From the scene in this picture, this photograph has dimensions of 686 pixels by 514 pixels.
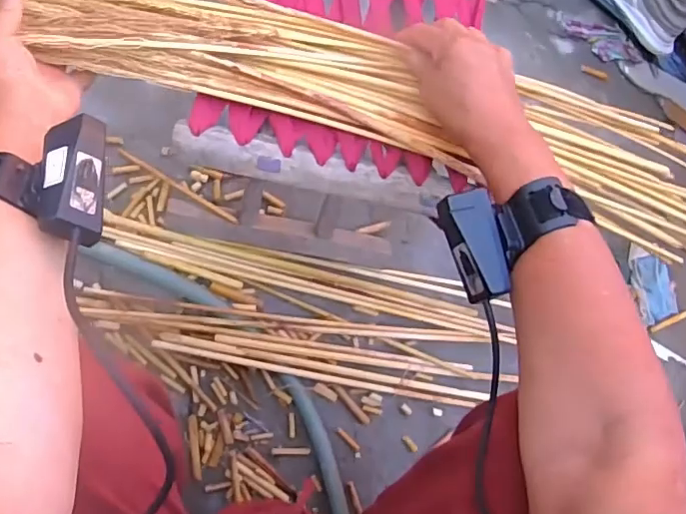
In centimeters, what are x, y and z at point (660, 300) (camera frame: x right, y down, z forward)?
(51.9, 6.3, 88.5)

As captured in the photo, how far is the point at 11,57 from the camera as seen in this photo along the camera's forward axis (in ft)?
1.154

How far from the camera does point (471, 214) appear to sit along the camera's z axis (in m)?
0.396

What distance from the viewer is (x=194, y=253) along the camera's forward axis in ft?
2.330

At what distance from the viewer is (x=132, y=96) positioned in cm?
72.2

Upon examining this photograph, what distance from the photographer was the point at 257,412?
73.3cm

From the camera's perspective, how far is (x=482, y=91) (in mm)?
426

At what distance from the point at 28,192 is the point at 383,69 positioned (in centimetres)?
30.9

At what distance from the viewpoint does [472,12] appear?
1.805 feet

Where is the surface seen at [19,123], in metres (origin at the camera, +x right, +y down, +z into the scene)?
(-0.192, -0.084, 0.329)

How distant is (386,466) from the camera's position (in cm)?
77.8

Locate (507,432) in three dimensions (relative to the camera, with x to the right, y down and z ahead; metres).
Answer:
(0.119, 0.114, 0.400)

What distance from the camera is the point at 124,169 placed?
71.8 cm
